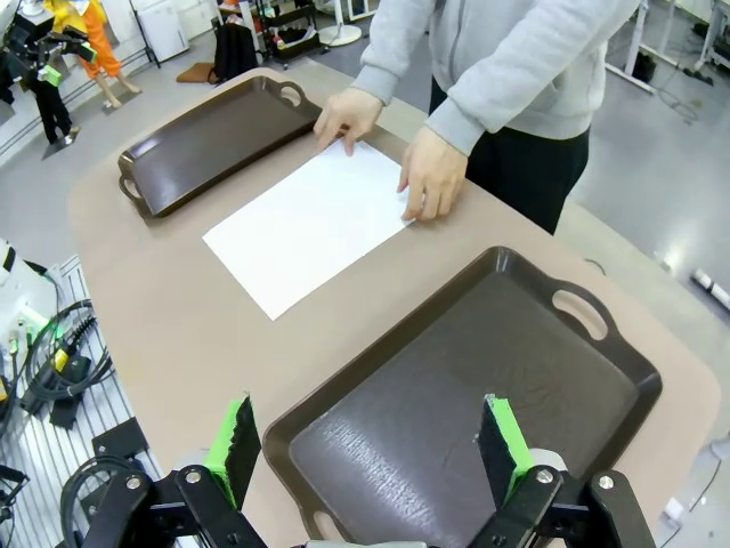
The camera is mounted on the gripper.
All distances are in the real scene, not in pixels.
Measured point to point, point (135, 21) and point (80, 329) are 3.958 m apart.
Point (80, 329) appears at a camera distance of 0.689 m.
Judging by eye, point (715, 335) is 1.290 m from the camera.
